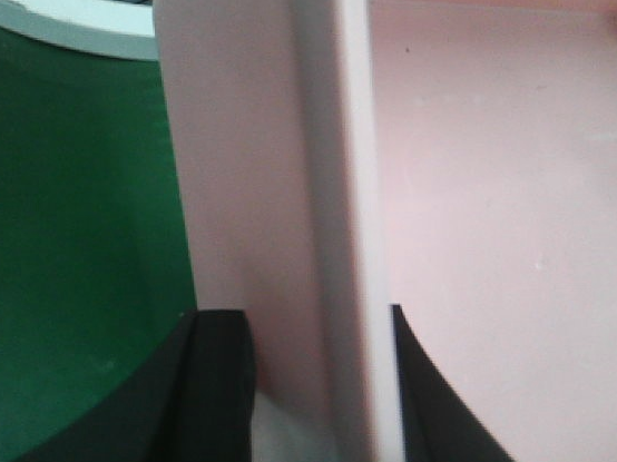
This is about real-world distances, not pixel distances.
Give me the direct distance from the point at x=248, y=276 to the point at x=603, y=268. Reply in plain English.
Roughly 0.207 metres in a straight line.
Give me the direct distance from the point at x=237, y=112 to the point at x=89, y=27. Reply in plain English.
Roughly 0.414 metres in a straight line.
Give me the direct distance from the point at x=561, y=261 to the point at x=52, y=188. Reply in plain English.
Roughly 0.344 metres in a straight line.
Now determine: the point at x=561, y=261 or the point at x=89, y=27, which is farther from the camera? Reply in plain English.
The point at x=89, y=27 is the farther one.
